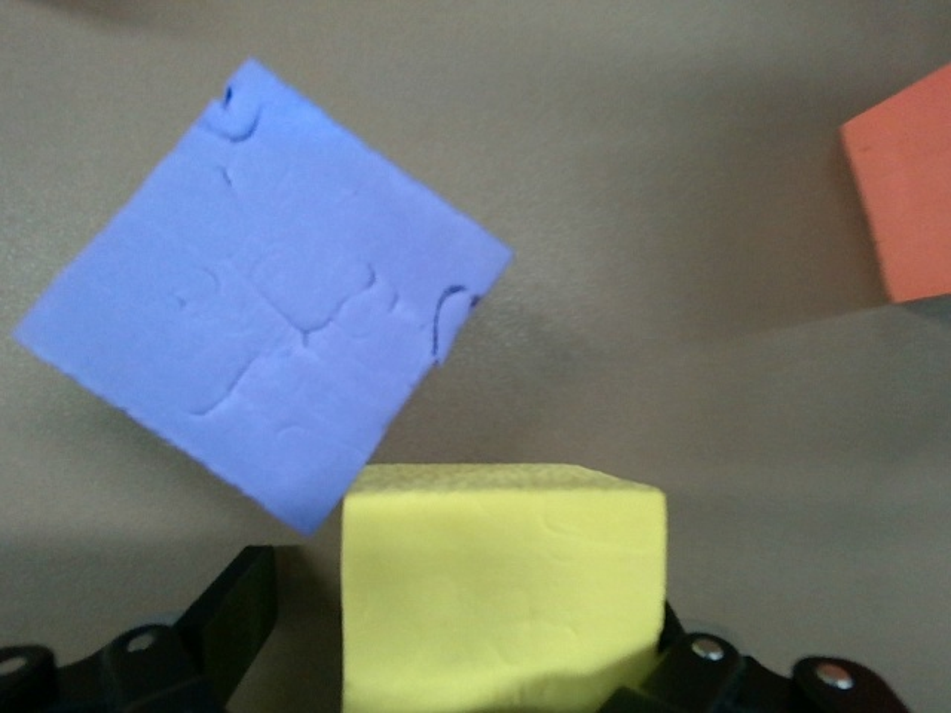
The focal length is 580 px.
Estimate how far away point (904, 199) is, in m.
0.173
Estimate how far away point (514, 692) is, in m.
0.098
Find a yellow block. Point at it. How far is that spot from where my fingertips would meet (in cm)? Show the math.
Where the fingertips would meet: at (443, 580), depth: about 16.4 cm
Yellow block: at (502, 585), depth: about 10.0 cm
Forward = object depth - fingertip depth = 10.0 - 16.4 = -6.4 cm
Right of the fingertips: about 1.4 cm
Down from the fingertips: about -2.4 cm
Straight-line distance = sqrt(forward^2 + right^2 + down^2) = sqrt((-6.4)^2 + 1.4^2 + (-2.4)^2) = 7.0 cm
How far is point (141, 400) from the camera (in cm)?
9.1
